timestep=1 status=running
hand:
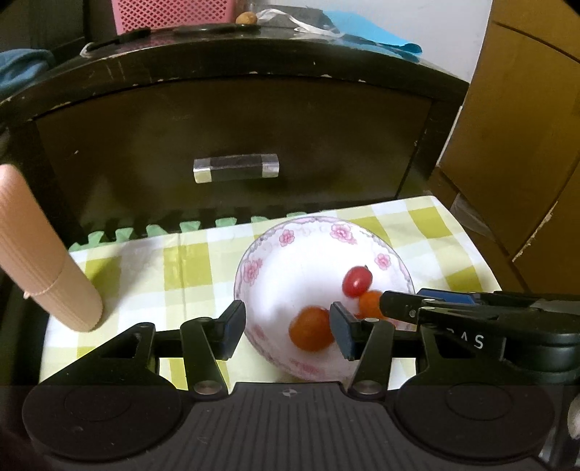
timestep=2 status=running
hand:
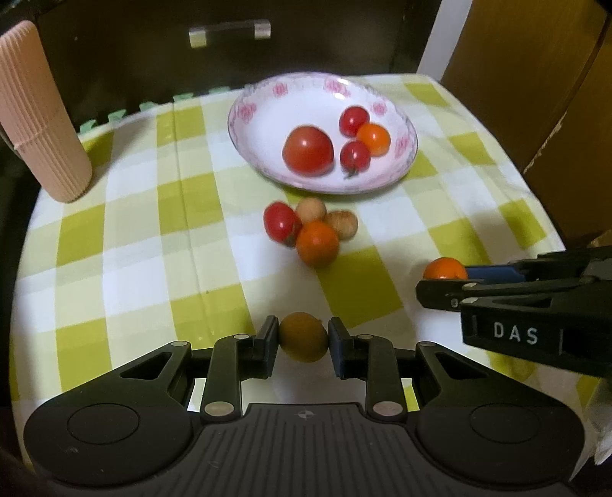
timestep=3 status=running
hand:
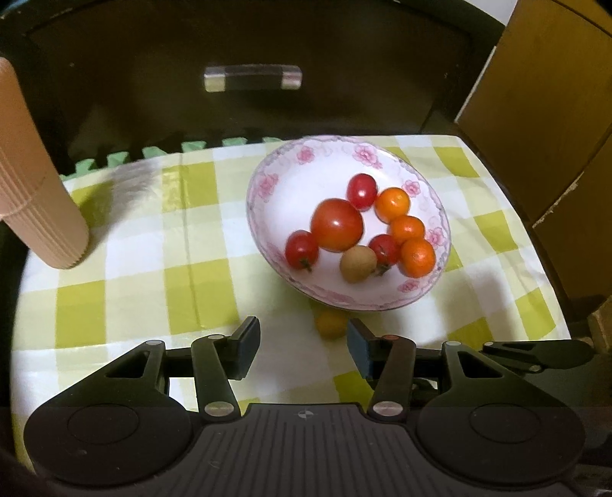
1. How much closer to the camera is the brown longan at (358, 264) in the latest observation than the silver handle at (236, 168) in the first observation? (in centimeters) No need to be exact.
5 cm
